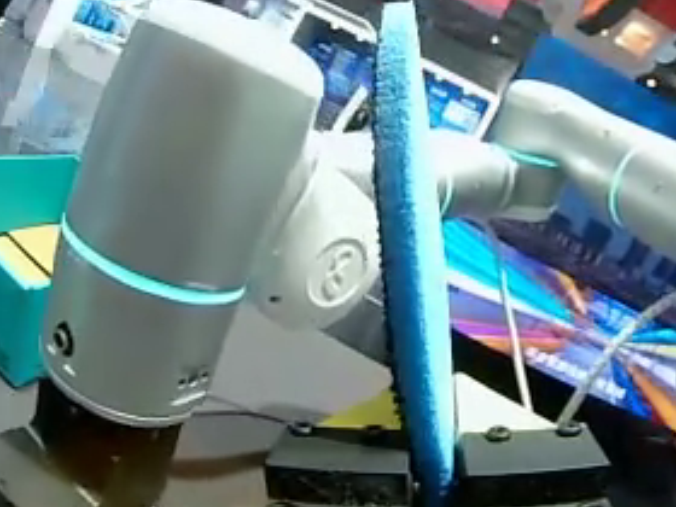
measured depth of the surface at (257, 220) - 22.3 centimetres
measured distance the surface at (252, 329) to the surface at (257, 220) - 75.5 centimetres
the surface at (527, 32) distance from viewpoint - 567.7 centimetres
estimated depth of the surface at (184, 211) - 19.8 centimetres
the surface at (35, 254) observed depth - 75.0 centimetres
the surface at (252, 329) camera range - 95.1 centimetres
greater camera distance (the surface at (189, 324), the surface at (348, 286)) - the surface at (348, 286)
